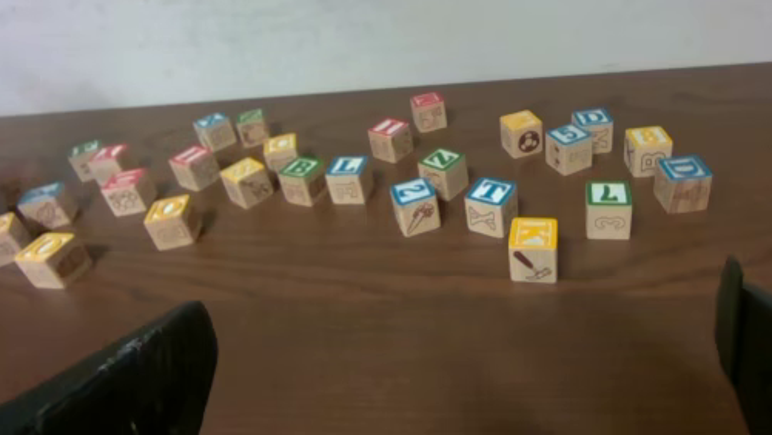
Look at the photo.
If the yellow block located at (532, 230) were moved to the other side of the plain-faced block located at (683, 176), which way would it travel in the picture, right or left? -> right
If the yellow block located at (532, 230) were packed so it is in the same image column as the plain-faced block located at (683, 176), would that mean pushing it left? -> no
